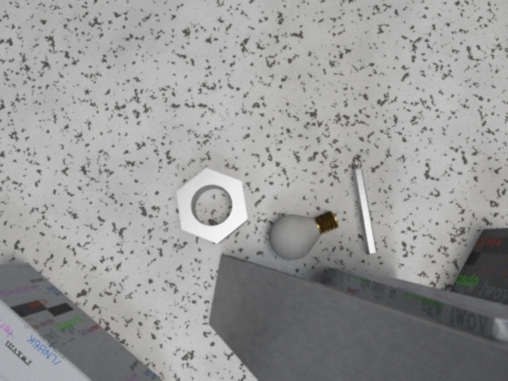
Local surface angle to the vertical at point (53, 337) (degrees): 0
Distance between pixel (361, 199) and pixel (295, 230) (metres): 0.05
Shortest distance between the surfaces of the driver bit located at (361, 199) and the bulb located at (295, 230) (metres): 0.02
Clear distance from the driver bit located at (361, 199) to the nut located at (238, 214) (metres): 0.07
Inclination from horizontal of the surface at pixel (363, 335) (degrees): 72
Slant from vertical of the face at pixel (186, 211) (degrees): 90
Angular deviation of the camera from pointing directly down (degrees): 7
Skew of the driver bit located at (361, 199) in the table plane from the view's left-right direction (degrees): 82
